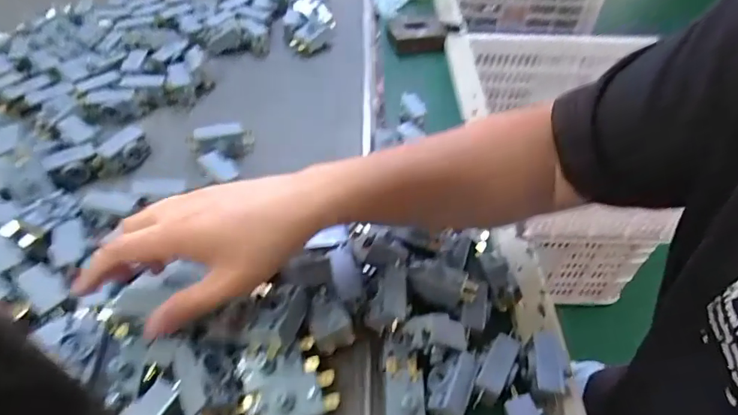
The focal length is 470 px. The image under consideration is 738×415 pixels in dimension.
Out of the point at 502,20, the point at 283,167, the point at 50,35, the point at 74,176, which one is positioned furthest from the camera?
the point at 502,20

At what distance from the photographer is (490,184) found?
348mm

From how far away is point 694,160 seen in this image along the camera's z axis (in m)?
0.27

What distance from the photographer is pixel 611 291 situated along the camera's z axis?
1164mm

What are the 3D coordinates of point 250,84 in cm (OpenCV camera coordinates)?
(-20.8, -21.6, 82.7)

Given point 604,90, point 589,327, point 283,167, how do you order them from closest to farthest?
point 604,90 → point 283,167 → point 589,327

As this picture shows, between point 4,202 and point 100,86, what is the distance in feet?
0.58

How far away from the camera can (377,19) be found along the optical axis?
80.4 cm

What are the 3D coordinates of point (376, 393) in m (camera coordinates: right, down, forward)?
(0.005, 0.138, 0.341)

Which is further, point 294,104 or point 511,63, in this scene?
point 511,63

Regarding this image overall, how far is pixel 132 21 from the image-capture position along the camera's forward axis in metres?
0.62

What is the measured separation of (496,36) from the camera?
1.04 m

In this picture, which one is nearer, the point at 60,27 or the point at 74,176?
the point at 74,176

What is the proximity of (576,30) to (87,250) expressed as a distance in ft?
4.64

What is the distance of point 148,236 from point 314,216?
98mm

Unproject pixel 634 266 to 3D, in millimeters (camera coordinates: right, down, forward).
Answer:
(634, 142, 1107)

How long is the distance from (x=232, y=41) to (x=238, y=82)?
204mm

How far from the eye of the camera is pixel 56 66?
0.54 m

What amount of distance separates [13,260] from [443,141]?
344 mm

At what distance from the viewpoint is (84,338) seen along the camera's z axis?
0.977 feet

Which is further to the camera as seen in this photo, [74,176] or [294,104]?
[294,104]

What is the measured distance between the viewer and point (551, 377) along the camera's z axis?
0.34 metres

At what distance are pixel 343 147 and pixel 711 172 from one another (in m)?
0.87
